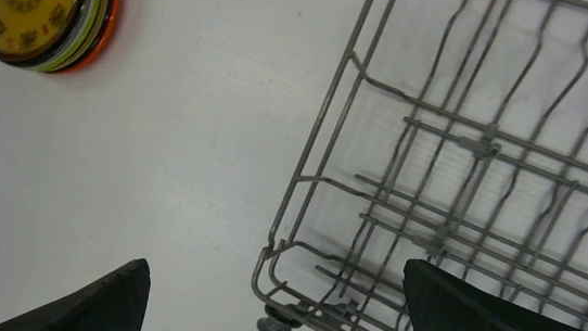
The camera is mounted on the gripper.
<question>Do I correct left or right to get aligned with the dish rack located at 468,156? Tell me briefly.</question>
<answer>The answer is right.</answer>
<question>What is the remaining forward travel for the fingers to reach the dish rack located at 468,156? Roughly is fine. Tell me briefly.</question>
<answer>That'd be 0.16 m.</answer>
